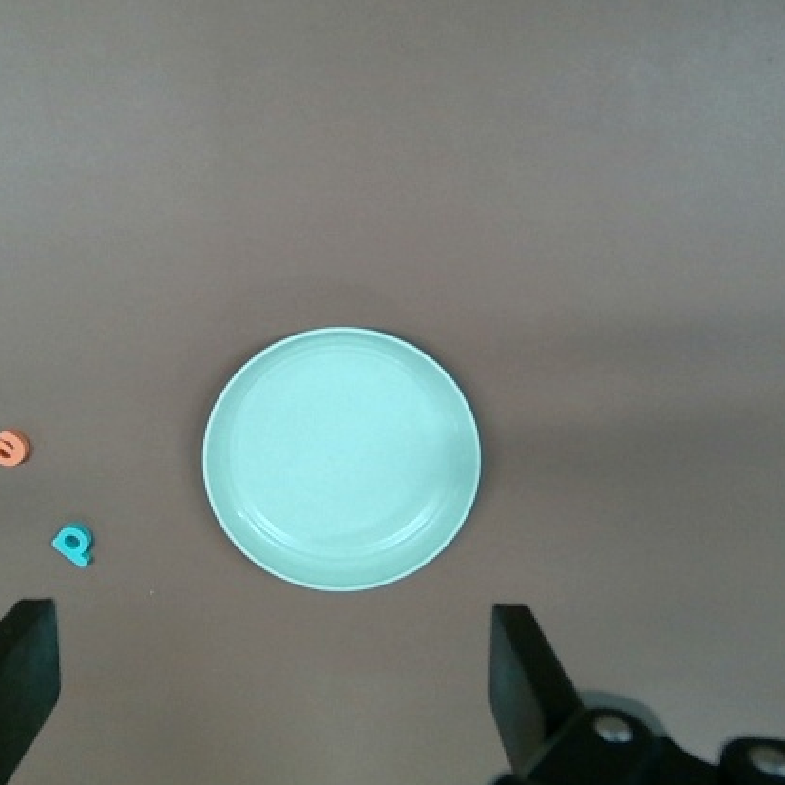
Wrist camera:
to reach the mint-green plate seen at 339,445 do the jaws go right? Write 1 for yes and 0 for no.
1
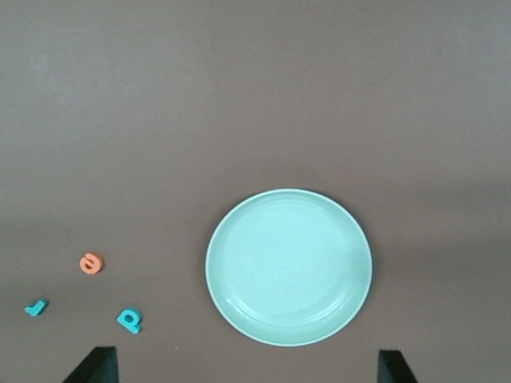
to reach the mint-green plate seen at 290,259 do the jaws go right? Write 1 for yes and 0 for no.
1
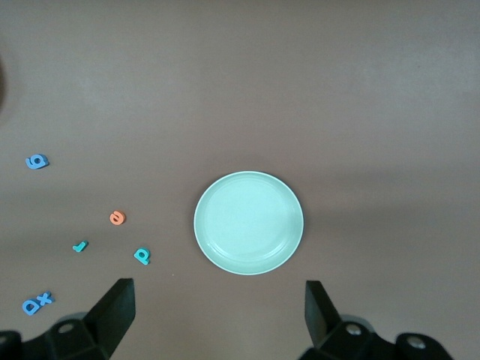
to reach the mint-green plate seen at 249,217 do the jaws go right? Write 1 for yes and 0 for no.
1
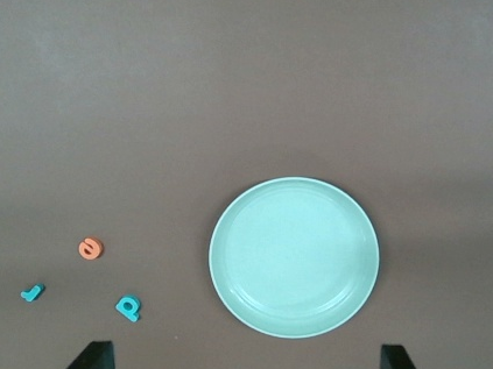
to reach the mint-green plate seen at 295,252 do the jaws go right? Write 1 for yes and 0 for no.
1
